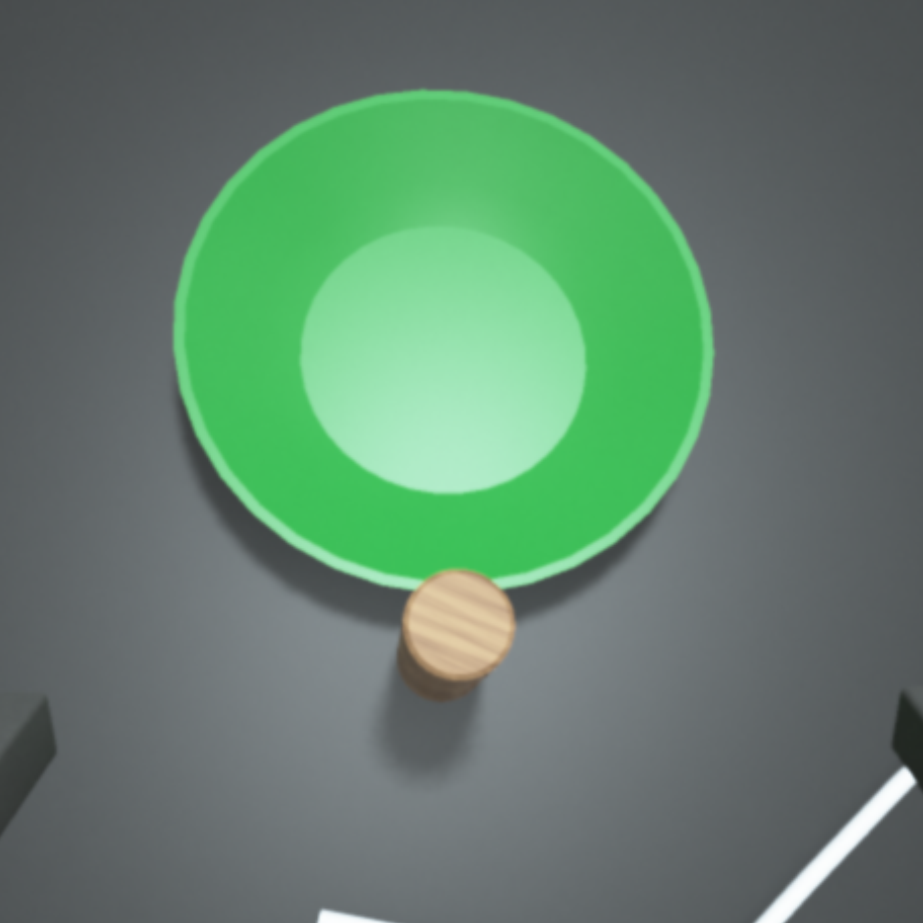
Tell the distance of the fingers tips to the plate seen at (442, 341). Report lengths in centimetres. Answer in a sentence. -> Distance is 22.1 cm.
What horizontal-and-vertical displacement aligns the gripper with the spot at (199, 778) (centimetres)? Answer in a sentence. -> Shift it 7.9 cm left and 10.3 cm down.
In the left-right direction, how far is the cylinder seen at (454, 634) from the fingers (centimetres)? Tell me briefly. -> Estimate: 0.4 cm left.
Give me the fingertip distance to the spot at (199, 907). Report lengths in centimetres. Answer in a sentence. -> The gap is 19.5 cm.
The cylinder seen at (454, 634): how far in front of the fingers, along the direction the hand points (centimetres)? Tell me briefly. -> 11.2 cm from the fingertips.
